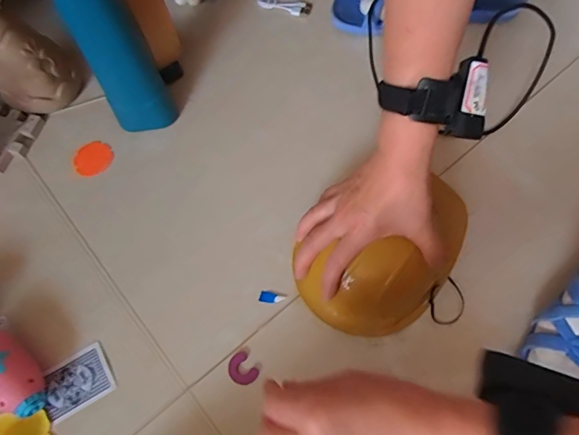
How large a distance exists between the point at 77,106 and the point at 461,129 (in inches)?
19.57

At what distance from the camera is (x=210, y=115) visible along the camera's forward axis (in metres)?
0.619

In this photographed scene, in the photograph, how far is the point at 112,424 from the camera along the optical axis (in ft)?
1.553

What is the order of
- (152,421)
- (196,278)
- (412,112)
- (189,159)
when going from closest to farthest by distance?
(412,112)
(152,421)
(196,278)
(189,159)

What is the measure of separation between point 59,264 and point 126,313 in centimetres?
10.3

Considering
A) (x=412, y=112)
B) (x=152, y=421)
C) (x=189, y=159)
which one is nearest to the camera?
(x=412, y=112)

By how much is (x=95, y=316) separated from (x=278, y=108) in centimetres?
34.6

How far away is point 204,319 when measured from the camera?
1.698 feet

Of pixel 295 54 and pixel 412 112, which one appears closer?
pixel 412 112

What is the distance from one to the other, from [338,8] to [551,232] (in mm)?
412

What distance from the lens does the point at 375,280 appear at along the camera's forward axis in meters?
0.463

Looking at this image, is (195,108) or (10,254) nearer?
(10,254)

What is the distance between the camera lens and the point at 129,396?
19.06 inches

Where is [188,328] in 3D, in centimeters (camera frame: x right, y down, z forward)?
(-11.2, 12.4, 51.5)

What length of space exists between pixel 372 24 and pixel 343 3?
7.2 centimetres

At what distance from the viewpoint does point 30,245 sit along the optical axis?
0.553 meters

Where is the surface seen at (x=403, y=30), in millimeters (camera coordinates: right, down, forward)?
(91, -149, 369)

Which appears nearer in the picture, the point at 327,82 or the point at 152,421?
the point at 152,421

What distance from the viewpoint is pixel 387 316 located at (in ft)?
1.576

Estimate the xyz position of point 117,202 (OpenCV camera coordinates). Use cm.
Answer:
(-21.3, -1.9, 57.4)

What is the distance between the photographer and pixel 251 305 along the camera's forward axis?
0.516m

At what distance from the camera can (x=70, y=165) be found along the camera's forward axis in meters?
0.592

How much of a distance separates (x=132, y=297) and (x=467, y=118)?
403 millimetres
